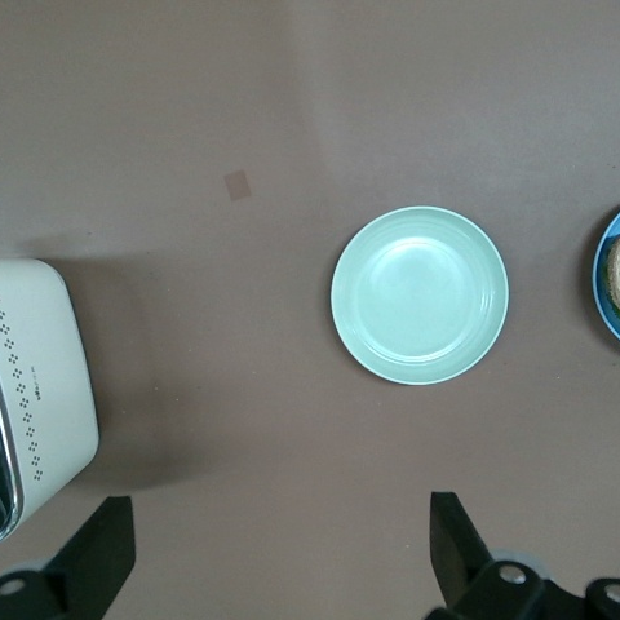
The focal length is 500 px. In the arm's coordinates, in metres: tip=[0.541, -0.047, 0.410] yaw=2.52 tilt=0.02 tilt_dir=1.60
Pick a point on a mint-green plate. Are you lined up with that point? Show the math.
Mint-green plate: pixel (420, 278)
Where the gripper would land: (304, 331)
Offset right in the image ≈ 0.134 m
Offset up in the image ≈ 0.059 m
Image right, in the arm's axes = (cos(yaw), sin(yaw)) = (cos(2.52), sin(2.52)) = (-0.813, 0.582)
Image up, in the arm's axes = (-sin(yaw), cos(yaw)) = (-0.582, -0.813)
Move = offset right × image right + offset up × image up = 0.134 × (-0.813, 0.582) + 0.059 × (-0.582, -0.813) = (-0.143, 0.030) m
Goal = tip + move = (0.541, -0.047) + (-0.143, 0.030) = (0.398, -0.017) m
Length of the move = √((-0.143)² + 0.030²) = 0.146 m
Lined up (within 0.02 m)? 0.146 ≥ 0.02, so no
